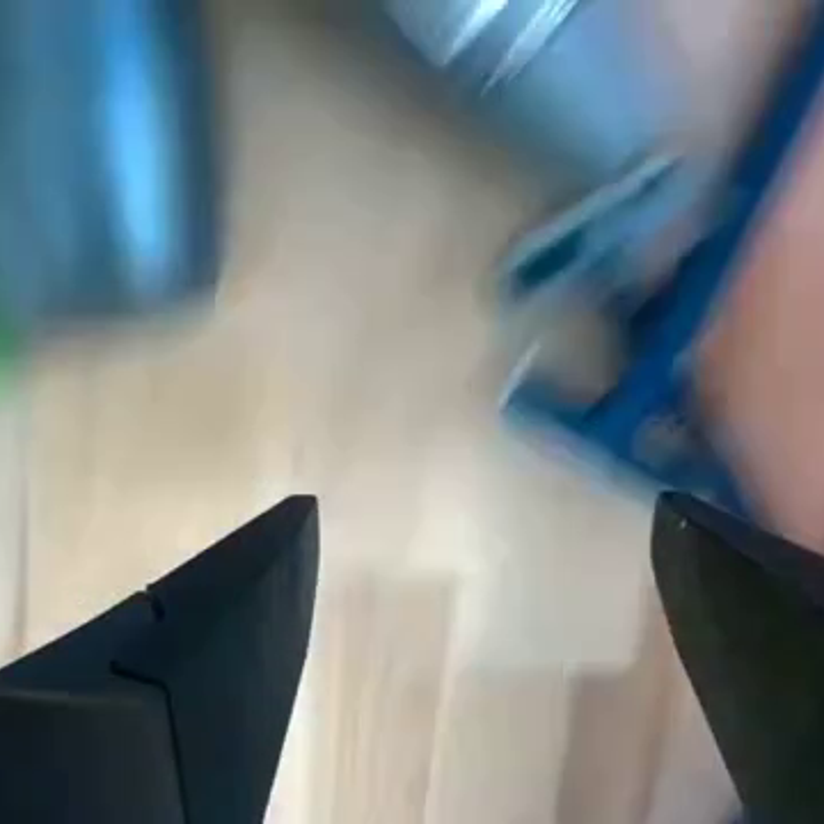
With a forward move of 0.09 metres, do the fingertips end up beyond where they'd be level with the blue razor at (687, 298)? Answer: yes
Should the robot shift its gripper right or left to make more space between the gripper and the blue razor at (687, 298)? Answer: left
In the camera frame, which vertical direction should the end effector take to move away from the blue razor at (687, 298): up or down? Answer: down
